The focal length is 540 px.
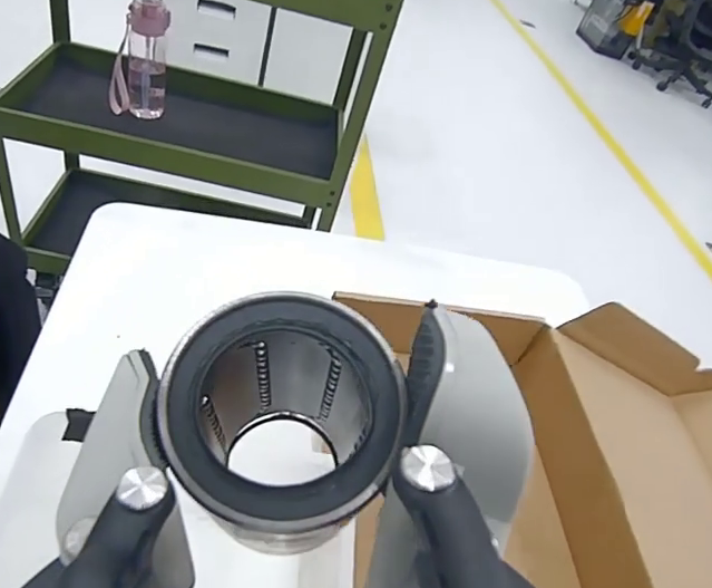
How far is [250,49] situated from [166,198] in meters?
0.739

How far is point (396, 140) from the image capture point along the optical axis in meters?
2.163

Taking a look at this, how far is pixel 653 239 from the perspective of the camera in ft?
6.899

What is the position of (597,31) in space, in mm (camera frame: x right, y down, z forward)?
(1624, -1778, 3848)

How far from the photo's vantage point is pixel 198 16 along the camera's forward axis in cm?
172.1

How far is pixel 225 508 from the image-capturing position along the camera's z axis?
0.094 m

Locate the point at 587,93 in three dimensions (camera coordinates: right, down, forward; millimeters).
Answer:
(1261, -1106, 3113)

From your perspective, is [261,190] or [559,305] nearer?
[559,305]

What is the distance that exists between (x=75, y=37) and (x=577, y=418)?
2325 millimetres

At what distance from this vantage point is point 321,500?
9.8 cm

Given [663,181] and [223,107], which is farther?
[663,181]

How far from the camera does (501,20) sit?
3740 millimetres

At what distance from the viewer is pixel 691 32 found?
11.471ft

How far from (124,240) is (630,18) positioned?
161.50 inches

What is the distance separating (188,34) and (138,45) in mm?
802

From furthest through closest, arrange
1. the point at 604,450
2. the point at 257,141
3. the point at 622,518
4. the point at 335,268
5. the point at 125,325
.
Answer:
the point at 257,141, the point at 335,268, the point at 125,325, the point at 604,450, the point at 622,518

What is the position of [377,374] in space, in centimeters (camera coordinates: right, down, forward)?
(0.4, 1.6, 11.0)

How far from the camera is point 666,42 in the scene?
364.8 centimetres

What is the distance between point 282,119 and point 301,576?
104.5cm

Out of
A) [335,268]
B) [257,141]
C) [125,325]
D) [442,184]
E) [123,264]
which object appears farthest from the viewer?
[442,184]

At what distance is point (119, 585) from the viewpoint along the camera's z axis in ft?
0.220

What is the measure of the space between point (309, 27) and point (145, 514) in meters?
1.887

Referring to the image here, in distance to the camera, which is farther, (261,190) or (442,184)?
(442,184)
